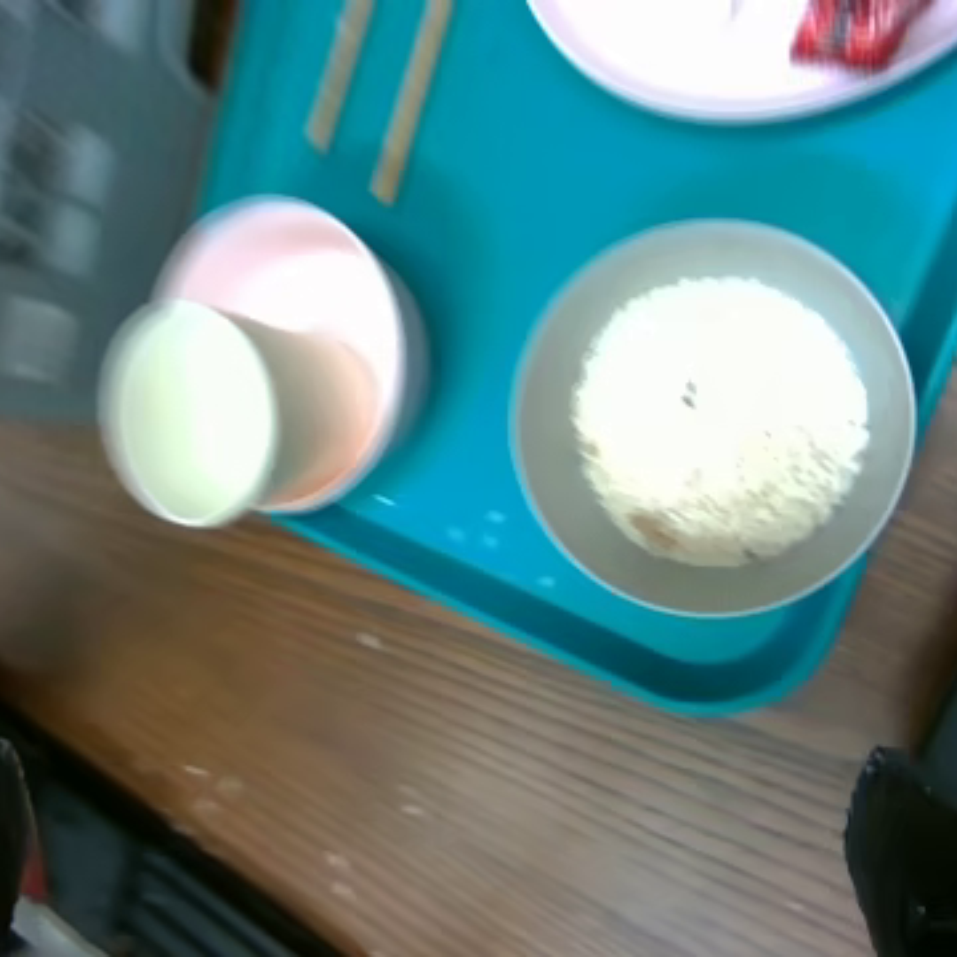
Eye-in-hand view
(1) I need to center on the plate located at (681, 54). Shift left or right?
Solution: The plate located at (681, 54) is positioned to the gripper's right.
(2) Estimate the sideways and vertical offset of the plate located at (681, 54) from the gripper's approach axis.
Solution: The sideways and vertical offset from the gripper's axis to the plate located at (681, 54) is 8.3 centimeters right and 8.0 centimeters up.
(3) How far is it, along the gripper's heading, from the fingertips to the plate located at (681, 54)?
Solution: Moving straight along its axis, the tool tip reaches the level of the plate located at (681, 54) after 25.4 centimeters.
